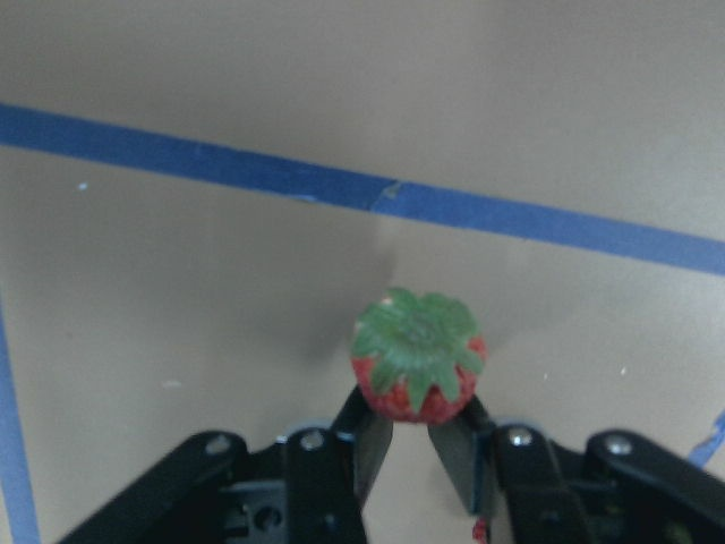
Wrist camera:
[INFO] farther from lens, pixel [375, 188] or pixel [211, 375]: pixel [211, 375]
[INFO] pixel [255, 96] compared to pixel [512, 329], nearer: pixel [255, 96]
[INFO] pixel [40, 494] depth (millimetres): 186
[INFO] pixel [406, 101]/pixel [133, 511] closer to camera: pixel [133, 511]
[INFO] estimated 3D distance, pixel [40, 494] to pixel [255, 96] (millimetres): 164
